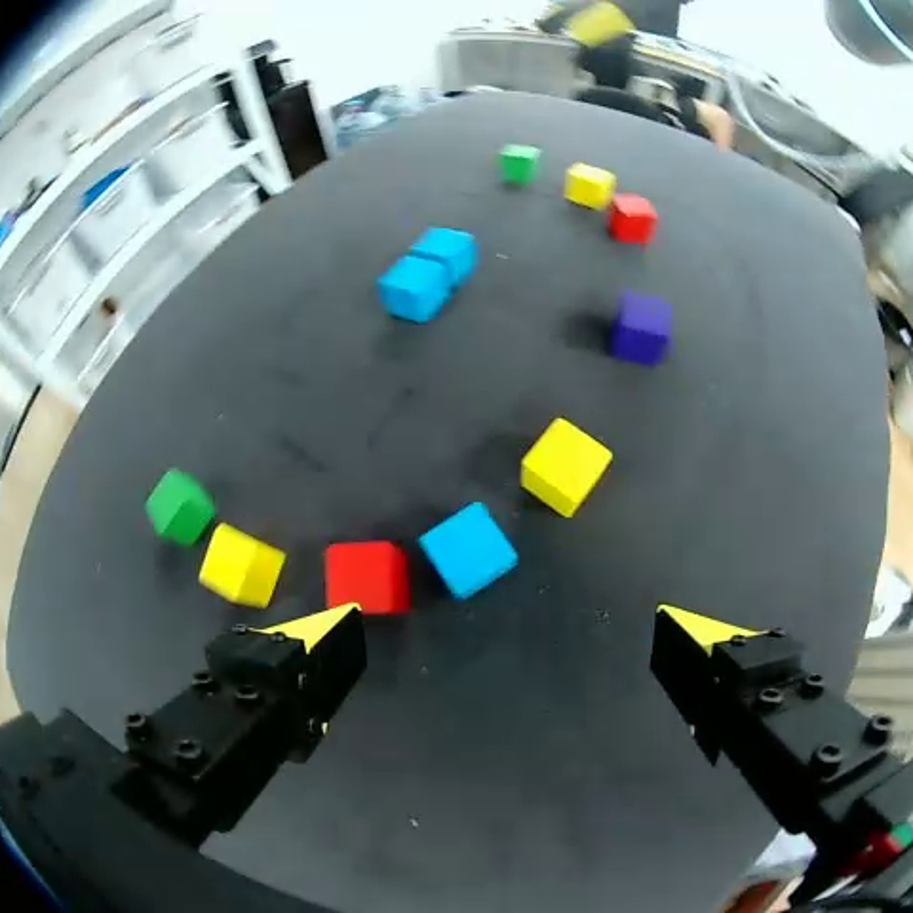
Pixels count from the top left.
How broad is the small lone light-blue cube located at (466, 546) (centimetres)?
=> 3.2cm
So how far away from us is the small red cube located at (368, 575) in this picture (centimetres)?
=> 15.9cm
Estimate depth: the small lone light-blue cube located at (466, 546). (Unit: centimetres)
=> 16.3cm
